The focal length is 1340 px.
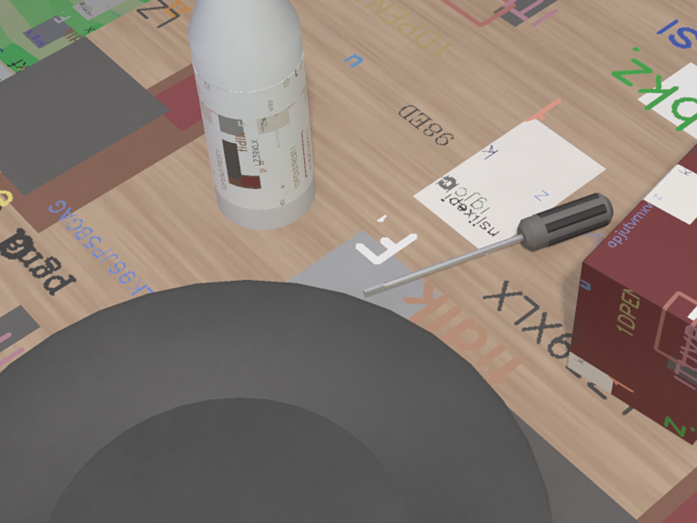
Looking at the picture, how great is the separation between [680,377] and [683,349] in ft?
0.058

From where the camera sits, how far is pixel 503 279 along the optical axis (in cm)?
63.2

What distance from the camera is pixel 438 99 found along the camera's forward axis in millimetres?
712

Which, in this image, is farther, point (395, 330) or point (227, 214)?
point (227, 214)

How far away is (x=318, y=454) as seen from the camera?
0.569 metres

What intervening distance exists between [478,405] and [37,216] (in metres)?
0.250

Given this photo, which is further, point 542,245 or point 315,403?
point 542,245

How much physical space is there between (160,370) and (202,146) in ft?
0.491

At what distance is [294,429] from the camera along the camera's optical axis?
0.578 m

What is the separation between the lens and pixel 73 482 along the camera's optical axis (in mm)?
566

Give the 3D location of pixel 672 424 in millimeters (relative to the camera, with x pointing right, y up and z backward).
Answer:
(138, -70, -569)

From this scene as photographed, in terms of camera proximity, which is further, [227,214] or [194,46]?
[227,214]

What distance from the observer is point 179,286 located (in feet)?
2.092

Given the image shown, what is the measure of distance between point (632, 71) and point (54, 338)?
33.9 cm

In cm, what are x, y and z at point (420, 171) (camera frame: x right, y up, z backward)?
(3.7, 4.6, -67.9)

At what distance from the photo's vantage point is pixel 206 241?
25.78 inches

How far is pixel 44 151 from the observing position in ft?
2.298

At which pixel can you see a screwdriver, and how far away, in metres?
(532, 234), 0.629 metres
